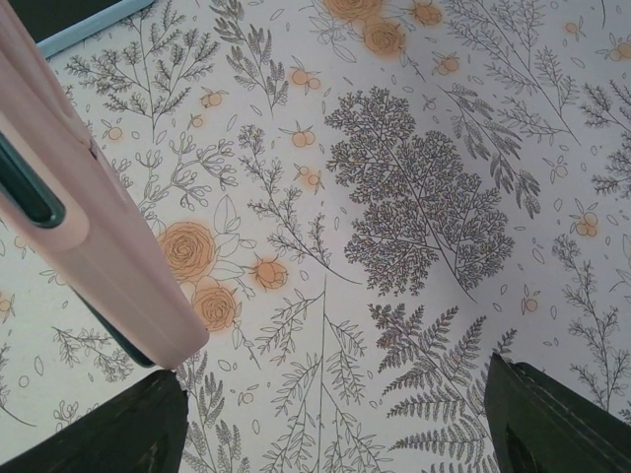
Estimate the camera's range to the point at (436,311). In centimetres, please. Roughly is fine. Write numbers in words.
Twenty-six centimetres.

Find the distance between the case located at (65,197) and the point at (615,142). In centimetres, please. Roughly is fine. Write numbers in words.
Thirty-three centimetres.

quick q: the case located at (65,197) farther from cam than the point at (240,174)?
No.

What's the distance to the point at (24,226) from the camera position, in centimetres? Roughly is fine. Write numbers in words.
Seven centimetres.

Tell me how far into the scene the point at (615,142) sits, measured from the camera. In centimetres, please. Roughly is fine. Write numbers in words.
Twenty-eight centimetres.

